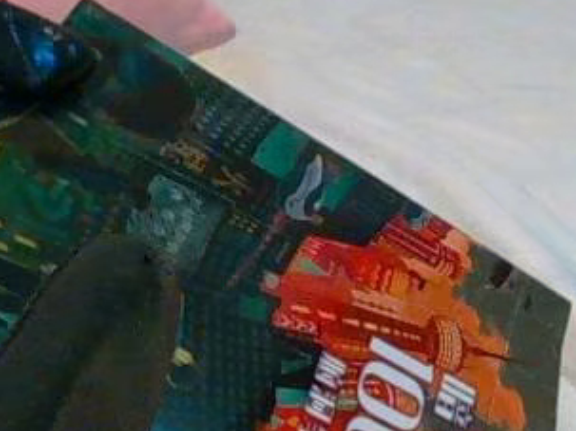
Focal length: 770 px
Q1. What's the z-distance of pixel [521, 407] from the camera? Use mm. A rough figure will do.
A1. approx. 246 mm

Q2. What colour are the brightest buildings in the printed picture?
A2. Red and orange

Q3. closer one? pixel [270, 50] / pixel [42, 122]
A3. pixel [42, 122]

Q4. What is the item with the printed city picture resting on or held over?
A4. The printed item is over a pale, whitish surface.

Q5. Find which of the spot at pixel [379, 418] and pixel [542, 278] lies farther from the camera.
A5. pixel [542, 278]

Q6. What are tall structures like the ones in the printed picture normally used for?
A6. Living or working in

Q7. What's the as-the-crow-flies distance from pixel [270, 50] to the spot at pixel [379, 418]? Use mm. A rough figure will do.
A7. approx. 444 mm

